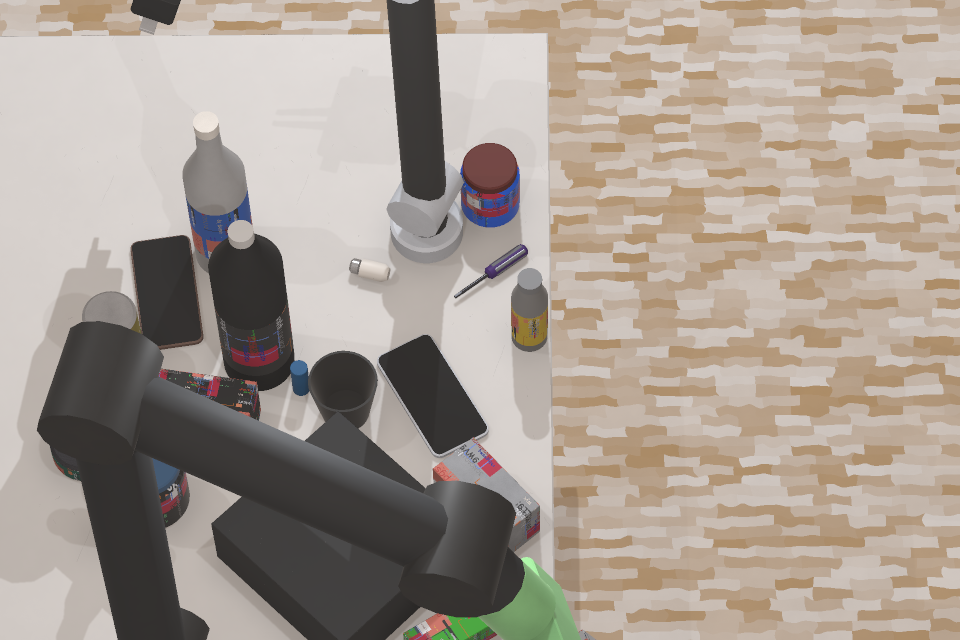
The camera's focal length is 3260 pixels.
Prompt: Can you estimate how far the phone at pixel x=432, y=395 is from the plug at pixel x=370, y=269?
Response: I get 0.19 m.

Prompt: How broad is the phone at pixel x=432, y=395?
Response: Probably around 0.08 m.

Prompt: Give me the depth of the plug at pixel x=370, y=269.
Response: Around 4.07 m.

